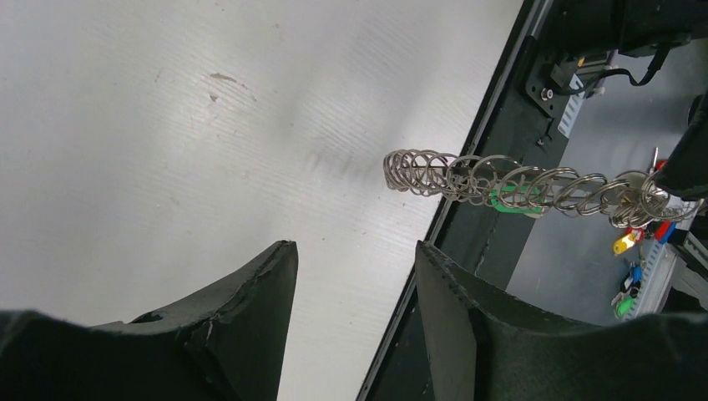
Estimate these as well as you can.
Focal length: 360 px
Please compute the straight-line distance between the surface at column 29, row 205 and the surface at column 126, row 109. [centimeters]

They're about 8.2 cm apart.

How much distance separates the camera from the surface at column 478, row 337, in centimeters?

7.0 cm.

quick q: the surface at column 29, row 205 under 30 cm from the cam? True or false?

true

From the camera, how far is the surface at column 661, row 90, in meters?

That's 0.550 m.

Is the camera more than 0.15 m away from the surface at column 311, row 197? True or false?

true

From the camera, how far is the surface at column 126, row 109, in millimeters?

It's 233 mm away.

